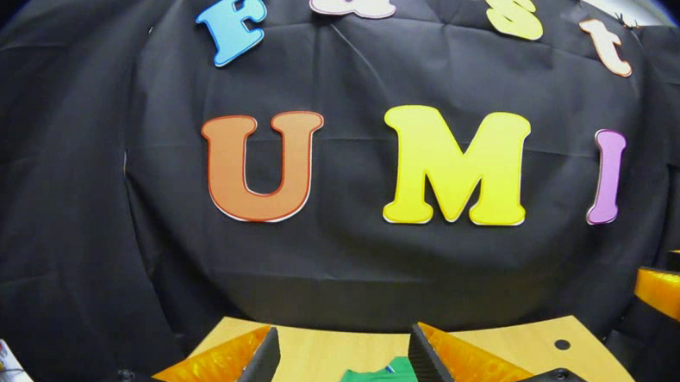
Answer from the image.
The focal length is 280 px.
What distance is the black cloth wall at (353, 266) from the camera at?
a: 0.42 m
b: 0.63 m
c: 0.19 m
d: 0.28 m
b: 0.63 m
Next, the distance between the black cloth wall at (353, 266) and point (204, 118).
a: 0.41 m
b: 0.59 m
b: 0.59 m
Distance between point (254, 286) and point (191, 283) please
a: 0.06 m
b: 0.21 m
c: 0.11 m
b: 0.21 m
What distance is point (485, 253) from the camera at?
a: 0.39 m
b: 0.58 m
b: 0.58 m
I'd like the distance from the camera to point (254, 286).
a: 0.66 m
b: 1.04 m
a: 0.66 m
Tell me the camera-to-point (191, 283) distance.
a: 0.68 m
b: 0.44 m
a: 0.68 m
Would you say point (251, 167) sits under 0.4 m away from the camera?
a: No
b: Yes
a: No
